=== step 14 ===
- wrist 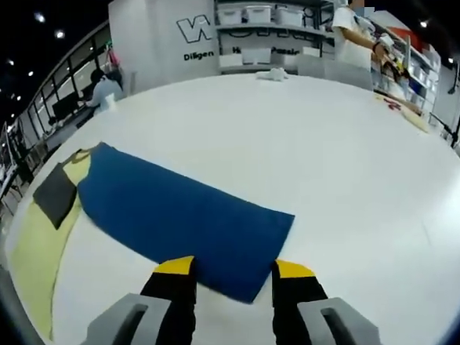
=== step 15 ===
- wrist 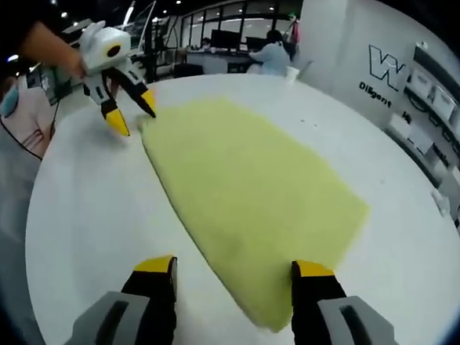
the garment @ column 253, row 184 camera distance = 18 cm.
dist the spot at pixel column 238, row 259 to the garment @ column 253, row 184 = 8 cm.
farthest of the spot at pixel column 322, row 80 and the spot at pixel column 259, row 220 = The spot at pixel column 322, row 80.
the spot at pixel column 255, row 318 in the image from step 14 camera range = 8 cm.
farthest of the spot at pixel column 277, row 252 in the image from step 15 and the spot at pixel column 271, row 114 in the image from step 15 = The spot at pixel column 271, row 114 in the image from step 15.
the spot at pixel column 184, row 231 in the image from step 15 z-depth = 14 cm.
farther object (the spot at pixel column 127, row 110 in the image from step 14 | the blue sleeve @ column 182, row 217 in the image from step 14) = The spot at pixel column 127, row 110 in the image from step 14.
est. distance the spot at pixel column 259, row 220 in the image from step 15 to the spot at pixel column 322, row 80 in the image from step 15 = 252 cm.
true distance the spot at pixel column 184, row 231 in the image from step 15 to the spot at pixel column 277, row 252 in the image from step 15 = 8 cm.
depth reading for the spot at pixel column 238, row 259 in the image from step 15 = 12 cm.
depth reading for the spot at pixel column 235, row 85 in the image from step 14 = 59 cm.
